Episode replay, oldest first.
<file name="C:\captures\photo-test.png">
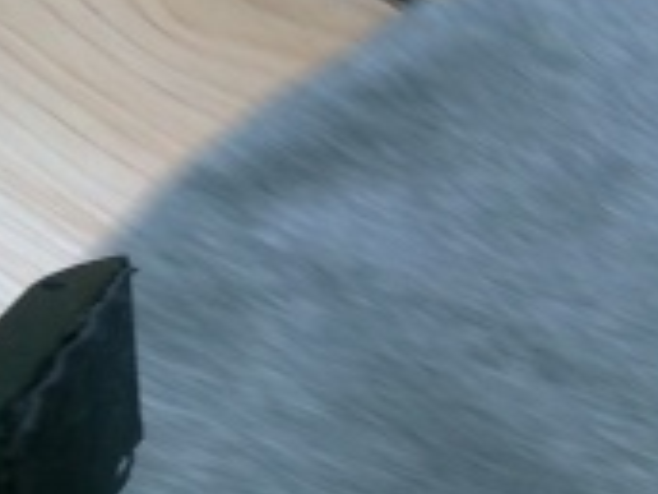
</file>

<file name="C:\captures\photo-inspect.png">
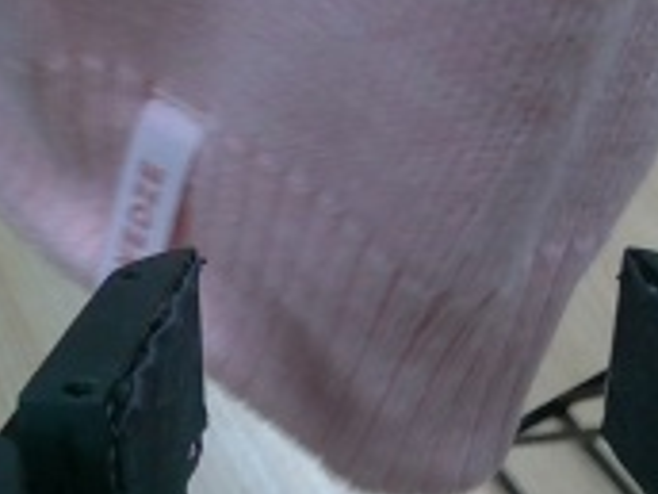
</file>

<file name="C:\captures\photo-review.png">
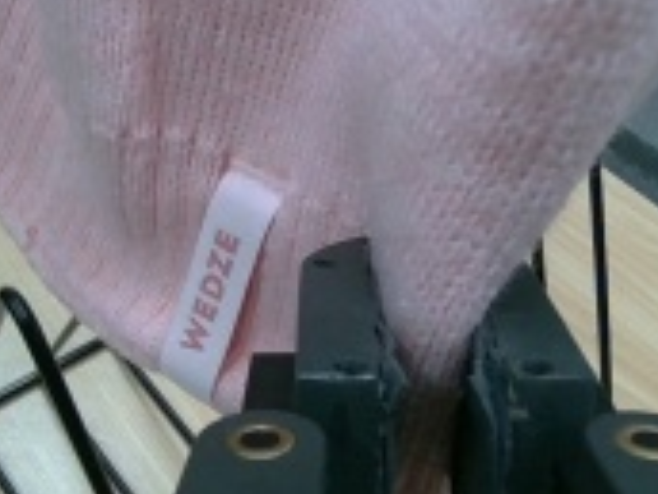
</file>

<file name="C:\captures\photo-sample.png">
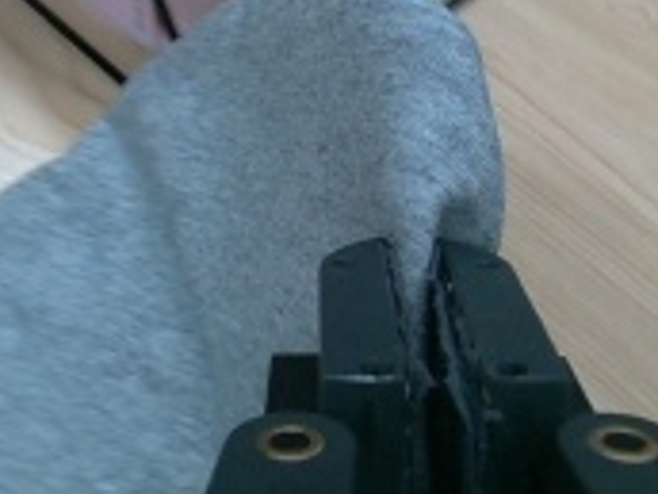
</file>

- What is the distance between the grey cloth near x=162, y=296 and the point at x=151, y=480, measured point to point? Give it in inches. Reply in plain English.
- About 1.8in.
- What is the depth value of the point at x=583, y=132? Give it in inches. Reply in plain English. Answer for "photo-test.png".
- 6.5in from the camera.
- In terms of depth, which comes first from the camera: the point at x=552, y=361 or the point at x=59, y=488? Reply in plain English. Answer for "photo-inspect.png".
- The point at x=59, y=488 is closer.
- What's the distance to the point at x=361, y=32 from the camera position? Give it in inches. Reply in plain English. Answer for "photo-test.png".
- Depth: 7.2in.
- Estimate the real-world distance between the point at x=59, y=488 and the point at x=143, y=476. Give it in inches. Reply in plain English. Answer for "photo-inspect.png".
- Somewhere around 0.4in.
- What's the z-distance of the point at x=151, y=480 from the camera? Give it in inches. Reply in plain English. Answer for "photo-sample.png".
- Roughly 7.9in from the viewpoint.
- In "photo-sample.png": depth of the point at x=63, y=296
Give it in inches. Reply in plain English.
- Roughly 8.6in.
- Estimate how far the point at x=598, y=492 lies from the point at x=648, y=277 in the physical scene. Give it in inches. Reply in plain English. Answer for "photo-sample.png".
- Close to 7.8in.
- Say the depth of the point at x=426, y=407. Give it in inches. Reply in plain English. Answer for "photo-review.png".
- Estimated at 3.7in.
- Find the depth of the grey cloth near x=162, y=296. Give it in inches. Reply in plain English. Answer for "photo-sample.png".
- Its depth is about 8.6in.
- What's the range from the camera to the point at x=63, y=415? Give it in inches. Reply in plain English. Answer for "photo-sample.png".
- About 8.1in from the camera.
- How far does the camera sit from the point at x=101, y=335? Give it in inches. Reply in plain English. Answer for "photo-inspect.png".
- It's 3.3in away.
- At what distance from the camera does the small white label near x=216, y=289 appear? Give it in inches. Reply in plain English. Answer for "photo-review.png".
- The small white label near x=216, y=289 sits about 5.5in away.
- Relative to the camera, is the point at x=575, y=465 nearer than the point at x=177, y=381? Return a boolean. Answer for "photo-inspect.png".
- False
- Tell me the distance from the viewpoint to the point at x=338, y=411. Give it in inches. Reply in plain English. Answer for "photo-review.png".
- 3.1in from the camera.
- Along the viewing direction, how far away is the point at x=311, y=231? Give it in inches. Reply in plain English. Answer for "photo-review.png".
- It's roughly 4.9in from the lens.
